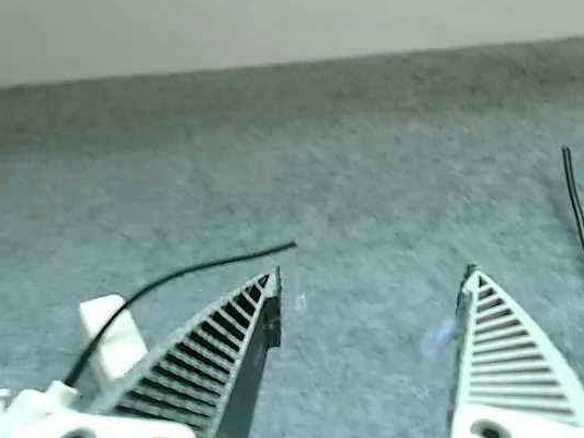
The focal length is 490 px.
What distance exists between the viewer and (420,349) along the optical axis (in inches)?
9.14

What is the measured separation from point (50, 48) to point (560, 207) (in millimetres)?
450

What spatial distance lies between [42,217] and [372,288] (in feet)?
0.701

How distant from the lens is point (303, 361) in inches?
9.25

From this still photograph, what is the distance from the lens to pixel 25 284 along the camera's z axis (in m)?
0.287

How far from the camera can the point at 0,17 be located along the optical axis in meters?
0.443

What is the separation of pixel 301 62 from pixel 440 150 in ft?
0.525

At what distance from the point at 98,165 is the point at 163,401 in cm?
29.6

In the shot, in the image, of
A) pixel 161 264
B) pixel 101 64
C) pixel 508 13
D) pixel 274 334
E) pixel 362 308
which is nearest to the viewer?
pixel 274 334

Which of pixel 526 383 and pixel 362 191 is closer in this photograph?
pixel 526 383

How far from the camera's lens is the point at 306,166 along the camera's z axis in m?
0.326

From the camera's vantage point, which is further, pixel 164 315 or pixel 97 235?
pixel 97 235

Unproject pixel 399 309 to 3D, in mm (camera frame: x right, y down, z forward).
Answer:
(54, 45, 248)

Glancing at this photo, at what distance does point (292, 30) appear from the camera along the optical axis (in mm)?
447

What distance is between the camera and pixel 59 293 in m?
0.280

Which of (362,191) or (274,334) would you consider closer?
(274,334)

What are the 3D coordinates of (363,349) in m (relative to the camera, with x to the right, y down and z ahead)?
(0.034, 0.062, 0.235)

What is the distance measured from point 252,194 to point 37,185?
0.496 ft

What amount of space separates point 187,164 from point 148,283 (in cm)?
9.7

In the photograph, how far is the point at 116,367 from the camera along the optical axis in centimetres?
21.6

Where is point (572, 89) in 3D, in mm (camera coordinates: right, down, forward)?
(205, -95, 352)

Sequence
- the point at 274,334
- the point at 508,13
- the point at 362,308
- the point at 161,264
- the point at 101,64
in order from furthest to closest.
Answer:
the point at 101,64, the point at 508,13, the point at 161,264, the point at 362,308, the point at 274,334

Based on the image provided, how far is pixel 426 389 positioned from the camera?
8.66 inches
